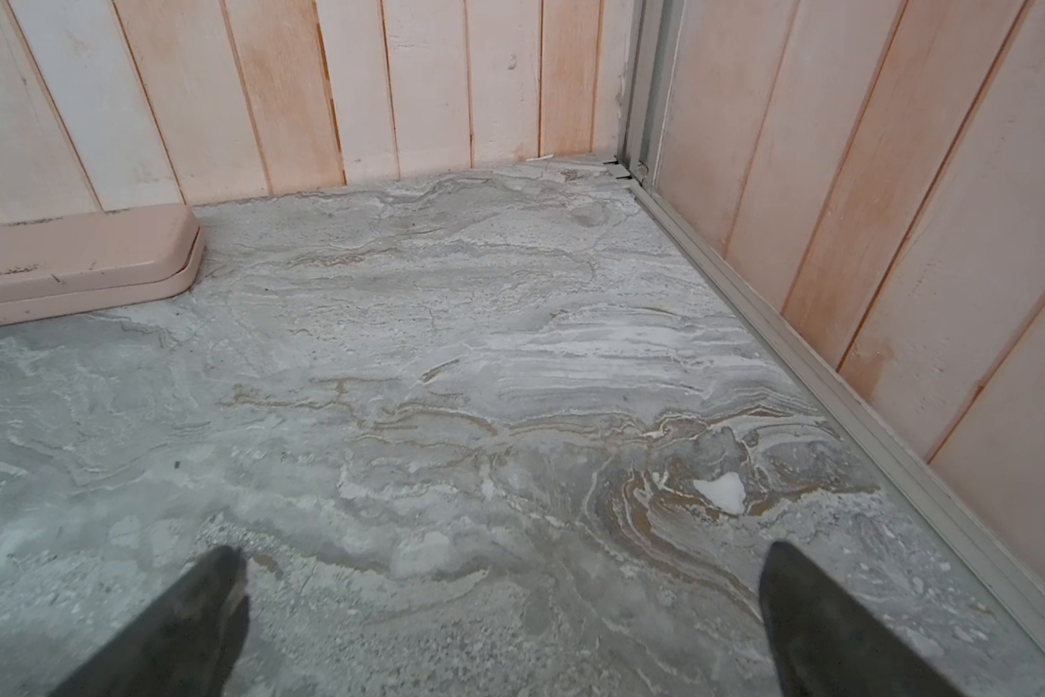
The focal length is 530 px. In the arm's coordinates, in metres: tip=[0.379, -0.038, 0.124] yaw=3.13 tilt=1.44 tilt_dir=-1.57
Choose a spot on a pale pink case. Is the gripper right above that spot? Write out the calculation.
Pale pink case: pixel (39, 276)
Going straight down, the gripper lands: below the image
Offset right in the image ~ -0.280 m
Offset up in the image ~ 0.204 m
Image right, in the arm's axes = (cos(yaw), sin(yaw)) = (cos(3.13), sin(3.13)) = (-1.000, 0.012)
Image up, in the arm's axes = (-sin(yaw), cos(yaw)) = (-0.012, -1.000)
Move = offset right * image right + offset up * image up = -0.280 * (-1.000, 0.012) + 0.204 * (-0.012, -1.000) = (0.278, -0.207) m
Goal = tip + move = (0.379, -0.038) + (0.278, -0.207) = (0.657, -0.245) m
Distance to move = sqrt(0.278**2 + (-0.207)**2) = 0.347 m
Lined up (within 0.02 m)? 0.347 >= 0.02, so no
